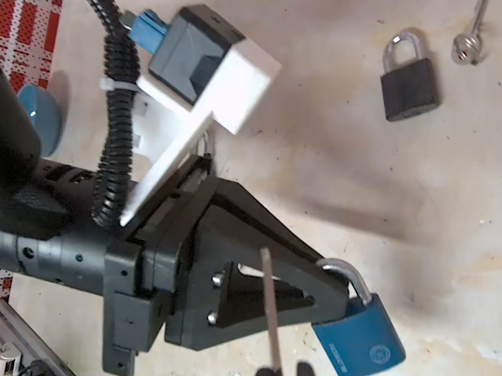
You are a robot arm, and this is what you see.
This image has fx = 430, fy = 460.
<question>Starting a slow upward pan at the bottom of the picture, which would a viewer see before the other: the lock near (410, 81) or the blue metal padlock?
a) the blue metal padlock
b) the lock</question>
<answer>a</answer>
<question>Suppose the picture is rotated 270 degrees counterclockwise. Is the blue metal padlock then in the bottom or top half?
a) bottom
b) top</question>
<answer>a</answer>
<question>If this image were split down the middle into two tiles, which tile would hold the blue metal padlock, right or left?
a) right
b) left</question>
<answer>a</answer>
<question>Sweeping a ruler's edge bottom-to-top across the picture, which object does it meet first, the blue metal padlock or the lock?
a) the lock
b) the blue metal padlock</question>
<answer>b</answer>
